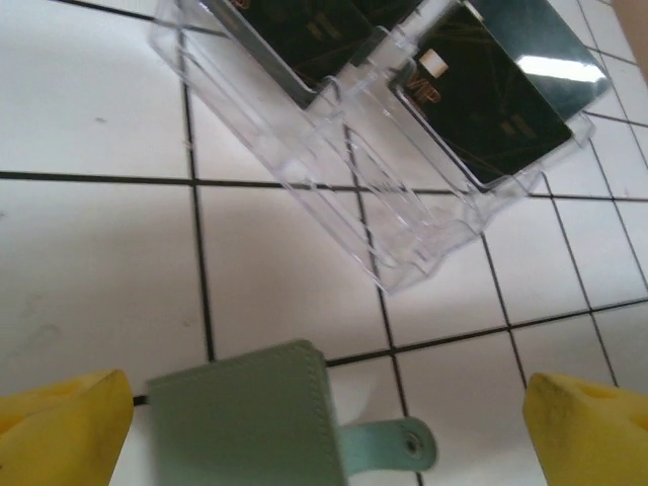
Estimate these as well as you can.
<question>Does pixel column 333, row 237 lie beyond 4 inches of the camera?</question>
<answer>yep</answer>
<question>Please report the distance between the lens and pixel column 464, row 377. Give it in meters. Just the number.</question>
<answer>0.24</answer>
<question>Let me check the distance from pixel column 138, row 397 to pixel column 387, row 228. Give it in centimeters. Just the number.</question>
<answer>16</answer>
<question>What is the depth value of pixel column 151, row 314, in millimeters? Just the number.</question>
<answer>177</answer>
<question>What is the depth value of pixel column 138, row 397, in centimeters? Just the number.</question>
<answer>16</answer>
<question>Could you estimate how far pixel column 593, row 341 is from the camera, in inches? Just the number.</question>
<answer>12</answer>
